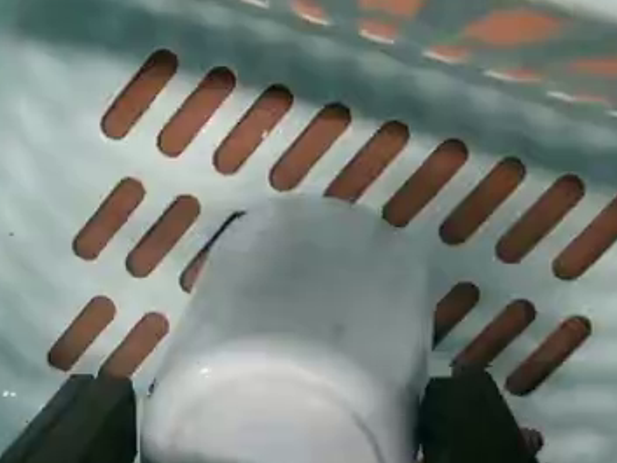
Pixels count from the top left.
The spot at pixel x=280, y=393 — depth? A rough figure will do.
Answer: about 12 centimeters
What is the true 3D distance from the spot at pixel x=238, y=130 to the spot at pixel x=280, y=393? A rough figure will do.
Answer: about 11 centimeters
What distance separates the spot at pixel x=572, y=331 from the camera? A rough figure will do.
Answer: about 21 centimeters
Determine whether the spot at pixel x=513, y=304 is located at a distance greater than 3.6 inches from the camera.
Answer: yes
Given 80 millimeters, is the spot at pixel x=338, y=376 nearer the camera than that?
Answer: no
